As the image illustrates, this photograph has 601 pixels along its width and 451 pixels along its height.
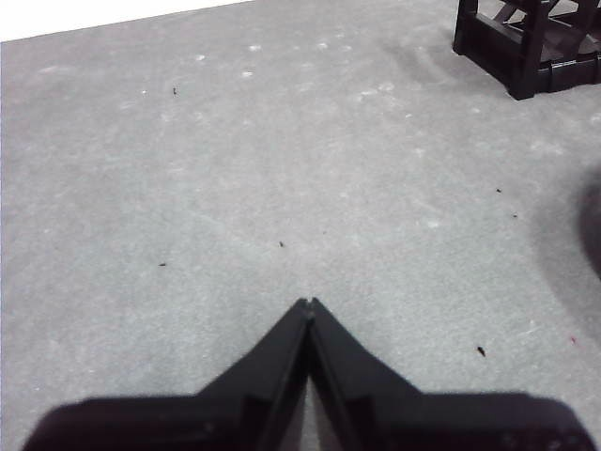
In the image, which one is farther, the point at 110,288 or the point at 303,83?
the point at 303,83

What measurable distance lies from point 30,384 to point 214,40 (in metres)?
0.448

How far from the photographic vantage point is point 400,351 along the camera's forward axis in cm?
20.1

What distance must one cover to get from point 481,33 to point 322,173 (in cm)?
22.8

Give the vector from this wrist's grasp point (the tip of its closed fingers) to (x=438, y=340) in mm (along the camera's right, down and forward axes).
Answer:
(62, 28, 70)

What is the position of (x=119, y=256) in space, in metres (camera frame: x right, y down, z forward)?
(-0.116, 0.019, 0.264)

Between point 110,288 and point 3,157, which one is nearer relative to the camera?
point 110,288

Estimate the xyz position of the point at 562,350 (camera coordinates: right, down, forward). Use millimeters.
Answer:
(115, 57, 194)

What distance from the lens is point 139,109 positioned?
16.24 inches

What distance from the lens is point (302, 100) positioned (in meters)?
0.397

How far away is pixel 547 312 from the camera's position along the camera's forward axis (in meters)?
0.209

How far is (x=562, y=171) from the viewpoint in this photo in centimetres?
28.6

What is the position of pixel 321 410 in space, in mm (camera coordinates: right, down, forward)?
(3, 44, 101)

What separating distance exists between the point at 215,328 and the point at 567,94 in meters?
0.340

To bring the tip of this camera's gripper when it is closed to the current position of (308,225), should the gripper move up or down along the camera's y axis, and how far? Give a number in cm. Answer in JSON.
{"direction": "up", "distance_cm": 2.7}

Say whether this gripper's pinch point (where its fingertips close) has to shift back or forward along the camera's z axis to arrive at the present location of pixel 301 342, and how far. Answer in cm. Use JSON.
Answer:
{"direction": "back", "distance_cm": 2.8}

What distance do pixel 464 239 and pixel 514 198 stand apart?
2.00 inches

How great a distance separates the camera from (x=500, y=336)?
0.202m

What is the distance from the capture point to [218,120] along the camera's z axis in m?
0.382

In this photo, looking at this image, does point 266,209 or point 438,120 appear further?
point 438,120

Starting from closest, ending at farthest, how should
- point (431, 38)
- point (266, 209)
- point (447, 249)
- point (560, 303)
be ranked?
point (560, 303) → point (447, 249) → point (266, 209) → point (431, 38)

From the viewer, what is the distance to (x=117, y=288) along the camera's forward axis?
0.245 meters

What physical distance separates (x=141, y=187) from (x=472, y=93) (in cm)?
28.7

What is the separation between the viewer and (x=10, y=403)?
0.198m

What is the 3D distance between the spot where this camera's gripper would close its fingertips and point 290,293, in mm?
99

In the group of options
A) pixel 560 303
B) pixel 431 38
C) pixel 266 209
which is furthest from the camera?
pixel 431 38

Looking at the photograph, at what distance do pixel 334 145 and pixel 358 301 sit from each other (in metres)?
0.153
